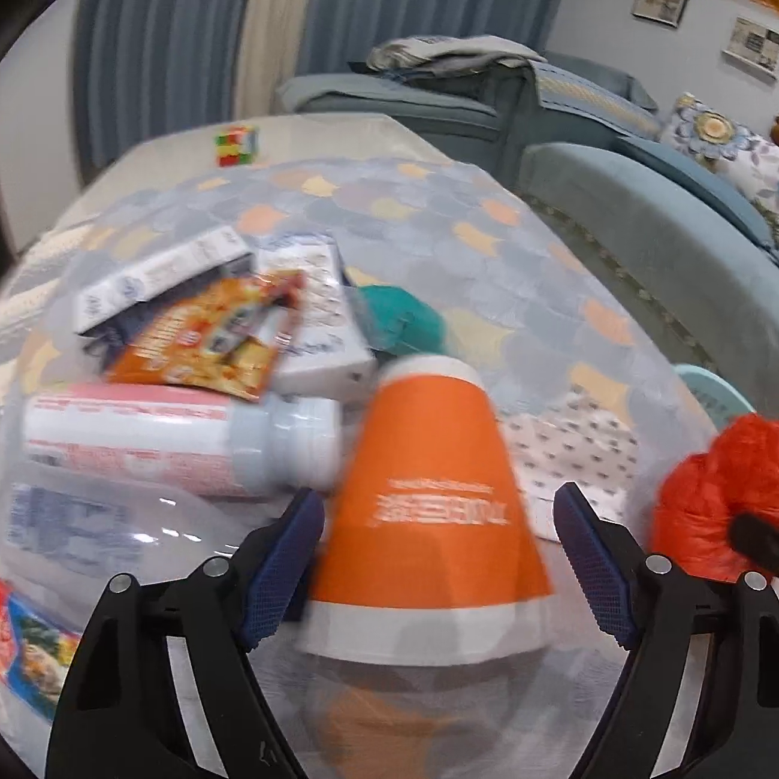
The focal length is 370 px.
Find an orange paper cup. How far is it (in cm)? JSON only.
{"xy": [435, 516], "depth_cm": 10.4}
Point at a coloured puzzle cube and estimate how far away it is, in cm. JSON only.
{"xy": [236, 146], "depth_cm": 39.0}
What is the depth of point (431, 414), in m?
0.13
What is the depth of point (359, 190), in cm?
36.1
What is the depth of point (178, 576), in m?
0.12
